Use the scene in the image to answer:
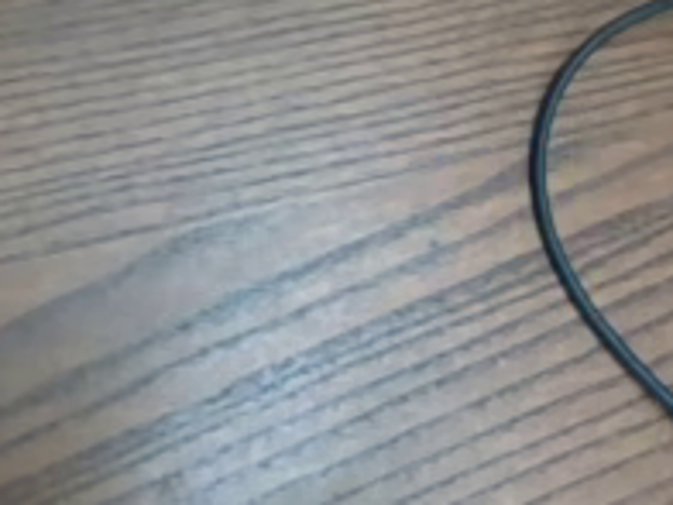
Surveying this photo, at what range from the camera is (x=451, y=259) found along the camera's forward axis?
30.4cm

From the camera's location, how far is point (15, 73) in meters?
0.293

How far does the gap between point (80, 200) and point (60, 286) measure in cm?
2.3

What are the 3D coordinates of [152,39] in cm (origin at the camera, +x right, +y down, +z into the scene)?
(-4.9, -5.7, 30.2)

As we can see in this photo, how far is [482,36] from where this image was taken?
1.047 ft

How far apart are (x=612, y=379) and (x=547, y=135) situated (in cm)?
7.1

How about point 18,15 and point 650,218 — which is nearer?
point 18,15

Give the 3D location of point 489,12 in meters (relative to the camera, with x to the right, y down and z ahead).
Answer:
(0.044, -0.069, 0.321)

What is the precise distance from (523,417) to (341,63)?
0.357ft

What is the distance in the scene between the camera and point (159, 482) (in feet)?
0.917

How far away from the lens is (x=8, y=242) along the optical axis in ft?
0.934

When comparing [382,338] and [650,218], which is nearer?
[382,338]

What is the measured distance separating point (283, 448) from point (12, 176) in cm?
9.8

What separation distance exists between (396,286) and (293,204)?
0.116 feet

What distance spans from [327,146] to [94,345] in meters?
0.081

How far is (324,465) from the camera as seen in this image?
0.943 ft

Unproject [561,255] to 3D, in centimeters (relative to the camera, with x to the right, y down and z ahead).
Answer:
(6.3, 0.1, 30.8)

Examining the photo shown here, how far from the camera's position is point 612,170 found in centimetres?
31.8

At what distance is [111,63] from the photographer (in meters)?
0.298

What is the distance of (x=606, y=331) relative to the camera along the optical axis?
0.306m
